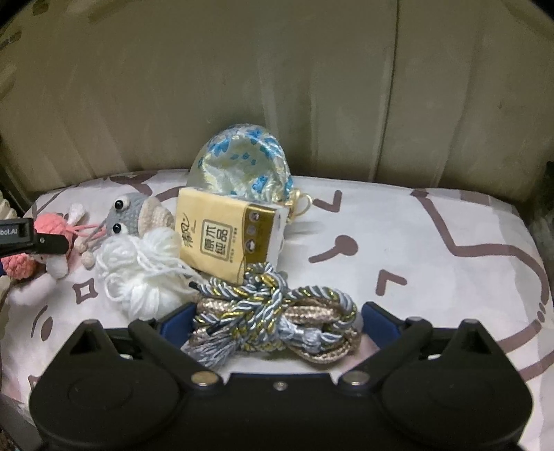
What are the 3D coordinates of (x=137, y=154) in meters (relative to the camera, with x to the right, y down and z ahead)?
(-0.160, -0.095, 0.242)

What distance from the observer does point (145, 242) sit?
0.459 ft

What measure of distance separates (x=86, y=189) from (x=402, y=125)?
361 millimetres

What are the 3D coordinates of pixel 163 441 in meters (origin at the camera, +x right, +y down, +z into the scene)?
(-0.023, 0.038, 0.035)

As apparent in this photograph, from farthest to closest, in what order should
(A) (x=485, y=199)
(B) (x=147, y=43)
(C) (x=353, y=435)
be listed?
(A) (x=485, y=199), (B) (x=147, y=43), (C) (x=353, y=435)

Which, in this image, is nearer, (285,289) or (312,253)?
(285,289)

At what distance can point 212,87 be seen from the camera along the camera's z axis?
18.0 centimetres

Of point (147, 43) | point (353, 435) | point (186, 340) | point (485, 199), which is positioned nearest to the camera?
point (353, 435)

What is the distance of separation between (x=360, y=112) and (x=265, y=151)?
0.275 feet

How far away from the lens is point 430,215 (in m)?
0.20

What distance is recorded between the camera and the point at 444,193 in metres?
0.21

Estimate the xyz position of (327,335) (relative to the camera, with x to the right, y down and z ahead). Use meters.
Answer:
(0.021, 0.044, 0.114)

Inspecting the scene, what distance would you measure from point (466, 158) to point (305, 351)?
0.22m

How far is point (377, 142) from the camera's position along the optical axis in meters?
0.20

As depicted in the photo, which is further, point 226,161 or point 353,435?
point 226,161

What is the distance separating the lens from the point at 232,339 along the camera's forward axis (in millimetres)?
118

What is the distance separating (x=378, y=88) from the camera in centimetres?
16.3

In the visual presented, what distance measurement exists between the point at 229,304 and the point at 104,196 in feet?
0.76

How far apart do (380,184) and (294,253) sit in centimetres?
10.2

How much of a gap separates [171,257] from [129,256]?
0.03 meters

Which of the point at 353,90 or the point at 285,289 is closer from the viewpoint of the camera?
the point at 285,289

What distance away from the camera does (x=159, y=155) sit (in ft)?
0.79

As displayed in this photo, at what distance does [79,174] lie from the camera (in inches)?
10.60
